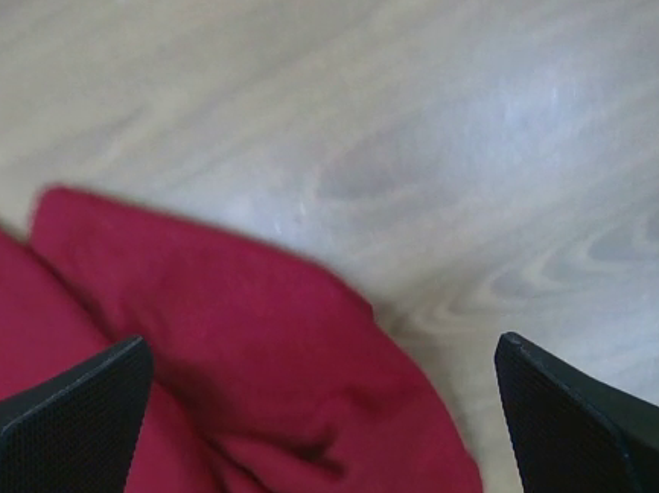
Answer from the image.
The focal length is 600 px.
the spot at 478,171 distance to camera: 24.9 centimetres.
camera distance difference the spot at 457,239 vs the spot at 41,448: 15.4 centimetres.
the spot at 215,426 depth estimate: 26.9 centimetres.
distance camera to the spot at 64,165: 28.6 centimetres.
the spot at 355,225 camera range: 26.0 centimetres.
